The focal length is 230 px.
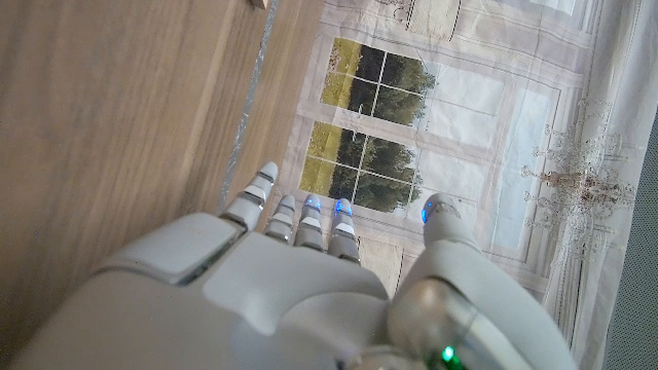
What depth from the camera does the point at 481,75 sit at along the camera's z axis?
53.8 centimetres

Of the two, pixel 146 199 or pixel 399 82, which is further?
pixel 399 82

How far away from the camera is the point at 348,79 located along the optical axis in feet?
1.750

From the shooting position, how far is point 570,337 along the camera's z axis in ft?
1.726

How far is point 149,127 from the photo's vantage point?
0.137 metres

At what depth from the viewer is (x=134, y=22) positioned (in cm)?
11.3

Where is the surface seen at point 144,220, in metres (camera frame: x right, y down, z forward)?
(-0.126, 0.017, 0.152)

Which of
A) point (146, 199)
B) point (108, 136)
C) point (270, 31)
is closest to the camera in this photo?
point (108, 136)

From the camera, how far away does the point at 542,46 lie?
0.543 meters

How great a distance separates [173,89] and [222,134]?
0.249 ft

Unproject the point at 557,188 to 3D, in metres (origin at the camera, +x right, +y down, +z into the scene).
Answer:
(0.530, -0.010, 0.539)

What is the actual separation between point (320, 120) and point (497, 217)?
465 millimetres

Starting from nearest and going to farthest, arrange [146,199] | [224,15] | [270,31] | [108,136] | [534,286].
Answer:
1. [108,136]
2. [146,199]
3. [224,15]
4. [270,31]
5. [534,286]

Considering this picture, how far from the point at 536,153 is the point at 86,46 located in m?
0.741

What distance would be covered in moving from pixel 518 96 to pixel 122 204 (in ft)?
2.387

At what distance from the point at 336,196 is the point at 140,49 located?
1.398 ft

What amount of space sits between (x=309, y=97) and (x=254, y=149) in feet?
0.865

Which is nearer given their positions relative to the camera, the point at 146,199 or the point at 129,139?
the point at 129,139

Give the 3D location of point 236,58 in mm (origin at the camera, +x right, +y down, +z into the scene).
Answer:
(-91, -118, 216)

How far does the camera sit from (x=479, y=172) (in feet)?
1.756

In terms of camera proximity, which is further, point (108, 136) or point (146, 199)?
point (146, 199)

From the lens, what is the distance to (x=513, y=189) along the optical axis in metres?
0.540

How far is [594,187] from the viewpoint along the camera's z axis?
0.555m
